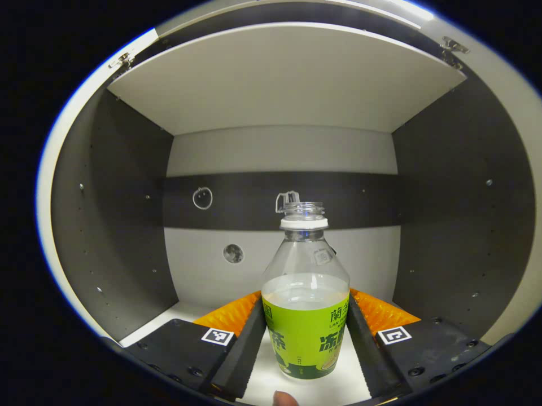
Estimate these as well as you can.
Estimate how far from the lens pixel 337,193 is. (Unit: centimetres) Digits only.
31

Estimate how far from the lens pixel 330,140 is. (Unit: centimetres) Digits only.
32

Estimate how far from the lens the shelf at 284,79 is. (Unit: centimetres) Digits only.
20

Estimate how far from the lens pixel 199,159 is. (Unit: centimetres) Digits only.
35

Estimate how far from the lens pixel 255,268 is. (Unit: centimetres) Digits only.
32

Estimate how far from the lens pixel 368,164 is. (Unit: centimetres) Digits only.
31

